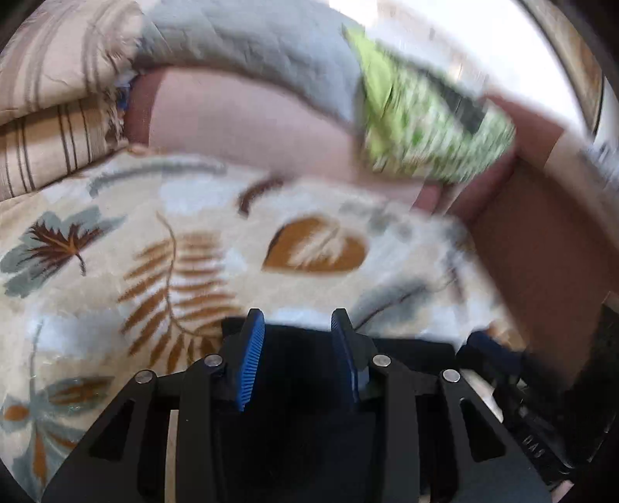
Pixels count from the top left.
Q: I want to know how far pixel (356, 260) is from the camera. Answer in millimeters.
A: Around 309 mm.
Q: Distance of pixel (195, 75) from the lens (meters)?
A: Around 0.336 m.
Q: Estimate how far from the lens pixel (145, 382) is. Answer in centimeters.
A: Around 5.7 cm.
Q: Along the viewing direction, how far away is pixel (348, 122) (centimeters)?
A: Around 42.6 cm.
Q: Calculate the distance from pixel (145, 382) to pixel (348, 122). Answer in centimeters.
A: Around 49.6 cm.
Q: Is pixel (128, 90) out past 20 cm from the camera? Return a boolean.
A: True
